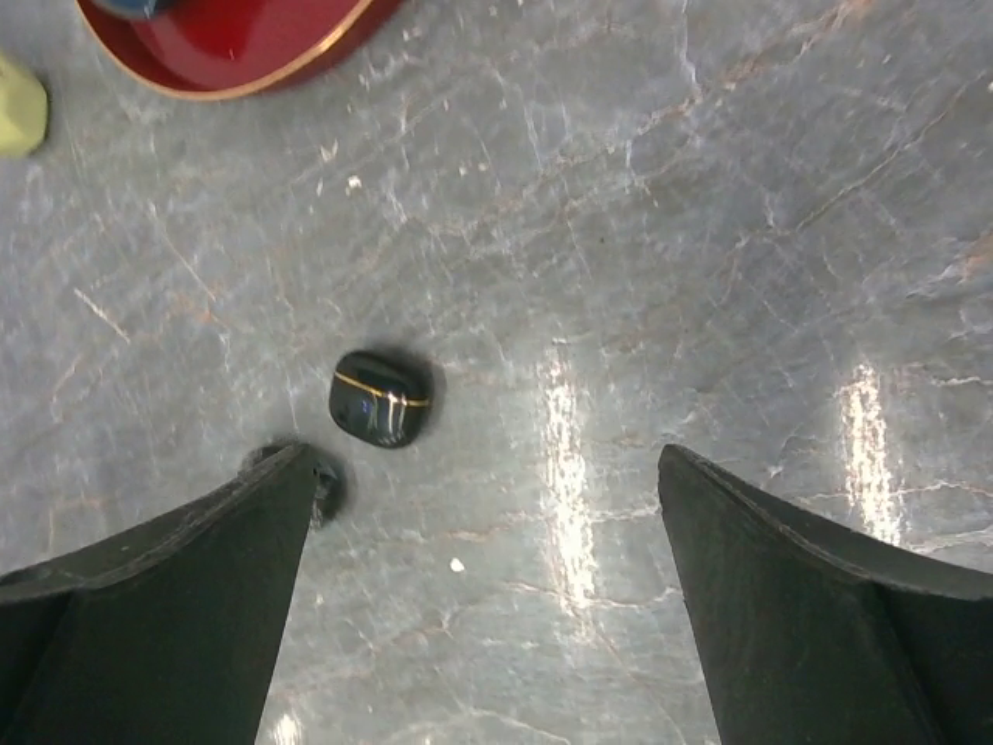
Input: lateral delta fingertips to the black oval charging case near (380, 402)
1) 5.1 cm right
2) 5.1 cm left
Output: 2
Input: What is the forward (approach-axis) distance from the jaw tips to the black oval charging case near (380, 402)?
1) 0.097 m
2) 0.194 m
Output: 1
